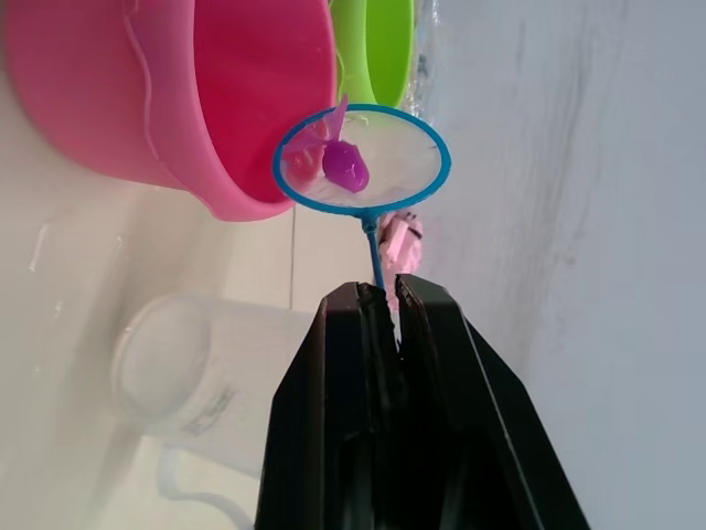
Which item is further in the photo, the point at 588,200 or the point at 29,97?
the point at 588,200

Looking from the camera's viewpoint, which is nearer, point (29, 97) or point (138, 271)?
point (29, 97)

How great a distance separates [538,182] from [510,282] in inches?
6.09

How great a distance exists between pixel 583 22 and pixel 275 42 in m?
0.579

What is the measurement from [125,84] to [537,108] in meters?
0.621

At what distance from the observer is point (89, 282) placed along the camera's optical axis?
0.648ft

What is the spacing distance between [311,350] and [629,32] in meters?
0.722

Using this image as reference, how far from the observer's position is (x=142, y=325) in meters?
0.223

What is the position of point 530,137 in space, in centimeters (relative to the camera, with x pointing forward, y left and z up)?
(63.1, -26.0, 18.3)

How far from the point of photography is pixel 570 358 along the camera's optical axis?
2.153 feet

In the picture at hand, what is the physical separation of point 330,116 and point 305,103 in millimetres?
24

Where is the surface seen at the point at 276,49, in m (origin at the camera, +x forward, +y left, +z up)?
(0.191, 0.034, 0.095)

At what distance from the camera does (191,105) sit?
0.124m

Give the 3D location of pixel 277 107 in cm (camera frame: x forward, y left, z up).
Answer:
(19.4, 3.4, 7.0)

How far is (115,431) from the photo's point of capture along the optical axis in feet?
0.713

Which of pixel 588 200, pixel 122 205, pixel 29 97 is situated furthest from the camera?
pixel 588 200

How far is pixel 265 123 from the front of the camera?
0.632 feet

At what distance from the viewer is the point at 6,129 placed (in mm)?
152

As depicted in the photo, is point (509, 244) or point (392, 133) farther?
point (509, 244)

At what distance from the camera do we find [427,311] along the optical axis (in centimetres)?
7.2

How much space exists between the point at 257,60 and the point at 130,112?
82 mm

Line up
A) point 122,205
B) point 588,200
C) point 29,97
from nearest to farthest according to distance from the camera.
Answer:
point 29,97, point 122,205, point 588,200

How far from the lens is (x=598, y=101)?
0.604 meters
